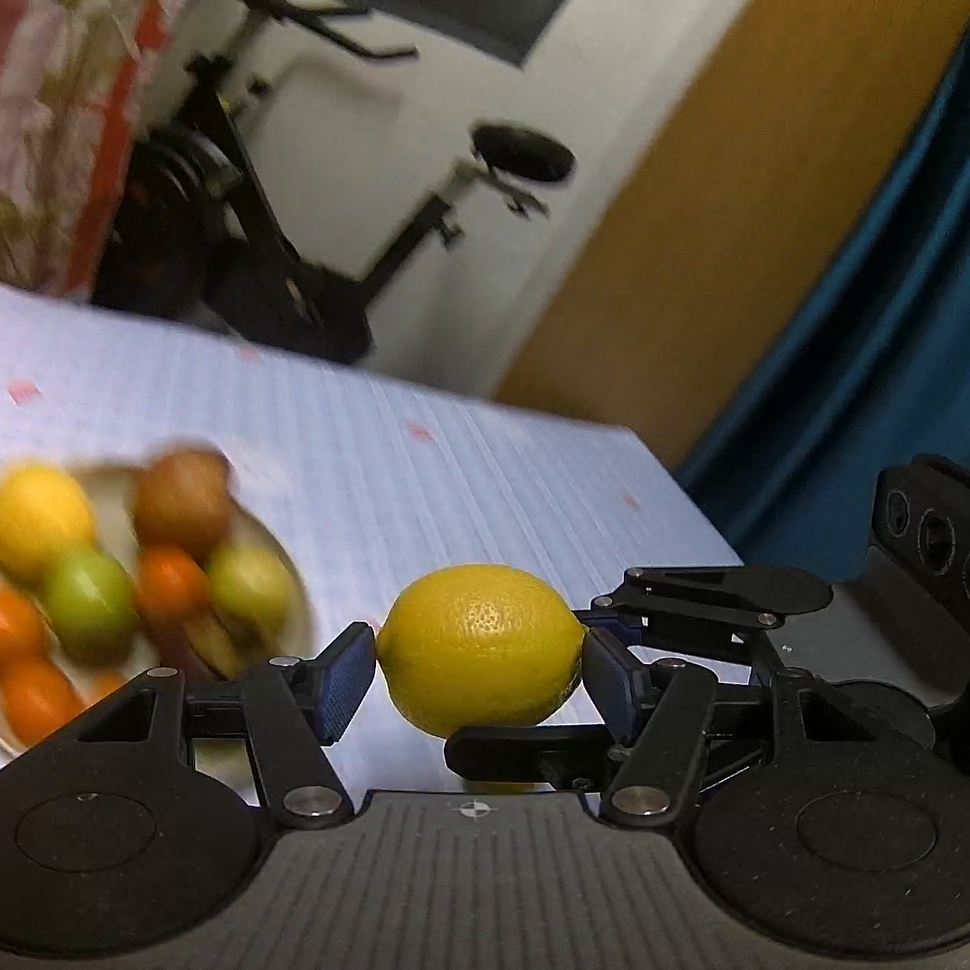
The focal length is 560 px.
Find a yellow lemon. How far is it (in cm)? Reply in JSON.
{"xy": [483, 648], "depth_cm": 13.7}
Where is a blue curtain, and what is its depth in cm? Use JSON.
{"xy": [935, 299], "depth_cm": 51.3}
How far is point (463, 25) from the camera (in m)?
0.993
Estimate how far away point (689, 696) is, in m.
0.088
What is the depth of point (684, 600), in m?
0.203
